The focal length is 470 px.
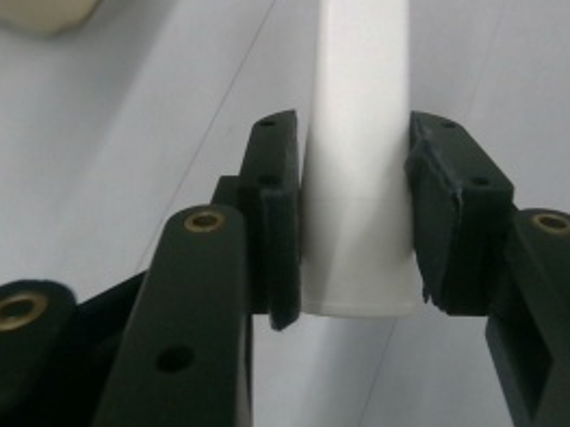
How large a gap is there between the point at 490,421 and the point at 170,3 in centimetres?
20.5

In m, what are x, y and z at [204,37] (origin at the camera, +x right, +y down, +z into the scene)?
(-0.034, -0.074, 0.199)

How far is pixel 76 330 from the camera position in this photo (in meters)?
0.067

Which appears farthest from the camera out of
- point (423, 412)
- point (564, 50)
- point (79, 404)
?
point (564, 50)

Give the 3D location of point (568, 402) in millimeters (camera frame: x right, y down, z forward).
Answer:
(36, 24, 58)

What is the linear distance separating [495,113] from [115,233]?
15.2 centimetres

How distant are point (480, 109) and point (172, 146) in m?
0.122

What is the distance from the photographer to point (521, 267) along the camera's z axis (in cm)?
7.2

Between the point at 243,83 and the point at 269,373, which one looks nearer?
the point at 269,373

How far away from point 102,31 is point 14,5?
0.112 feet

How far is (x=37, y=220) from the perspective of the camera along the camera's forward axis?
0.187m

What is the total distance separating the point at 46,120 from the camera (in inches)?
7.78

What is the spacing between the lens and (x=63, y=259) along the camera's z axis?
0.596 feet

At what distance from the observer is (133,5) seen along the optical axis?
0.207m

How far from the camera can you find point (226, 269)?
7.0 cm

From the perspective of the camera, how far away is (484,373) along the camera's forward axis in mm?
154

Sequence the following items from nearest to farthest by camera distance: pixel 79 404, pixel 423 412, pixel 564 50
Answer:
pixel 79 404, pixel 423 412, pixel 564 50

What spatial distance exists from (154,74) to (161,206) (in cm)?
5.7

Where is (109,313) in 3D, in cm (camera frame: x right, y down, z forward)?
(-2.7, 1.5, 7.6)

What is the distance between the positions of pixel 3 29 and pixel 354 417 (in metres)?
0.215

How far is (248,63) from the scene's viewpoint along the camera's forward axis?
0.635ft

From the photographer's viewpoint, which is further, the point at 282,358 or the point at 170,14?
the point at 170,14

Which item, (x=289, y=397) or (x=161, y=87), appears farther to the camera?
(x=161, y=87)
